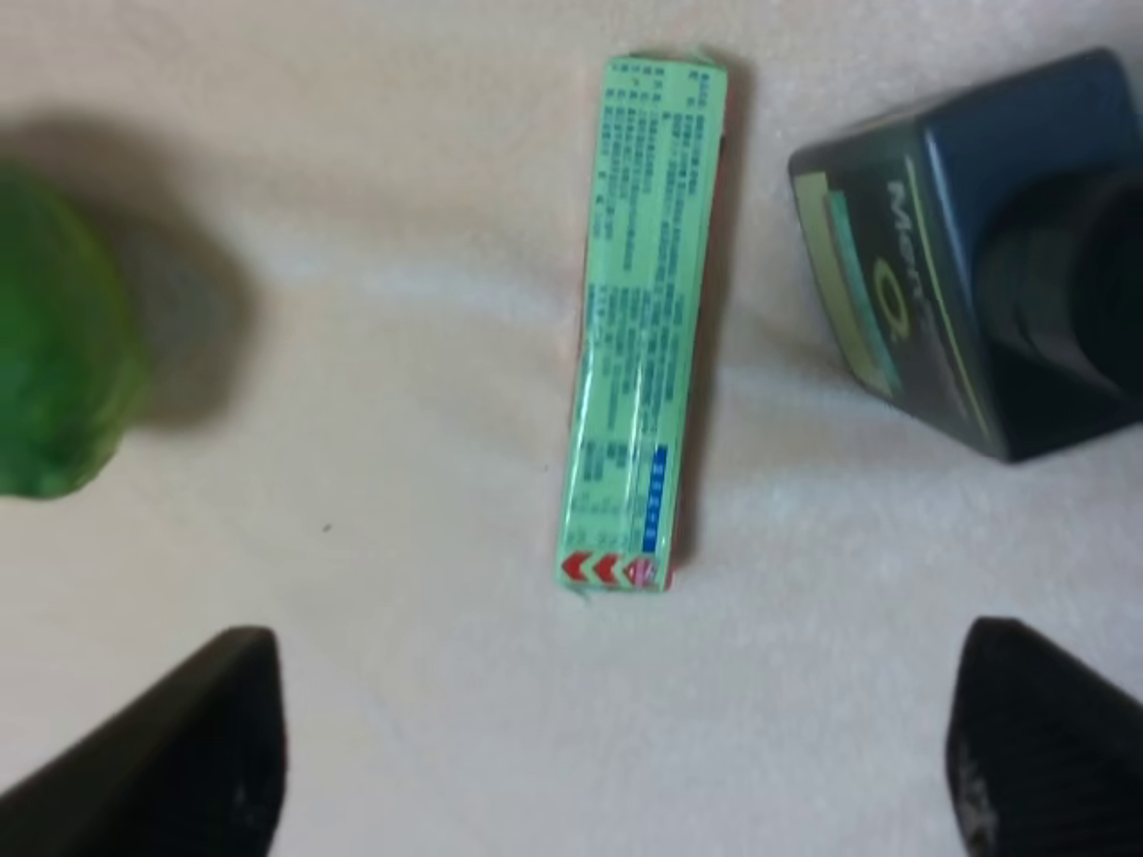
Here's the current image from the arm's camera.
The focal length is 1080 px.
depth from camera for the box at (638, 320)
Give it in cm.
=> Approximately 25.5 cm.
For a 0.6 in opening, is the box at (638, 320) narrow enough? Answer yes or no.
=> No.
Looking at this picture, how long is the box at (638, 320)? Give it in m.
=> Approximately 0.126 m.
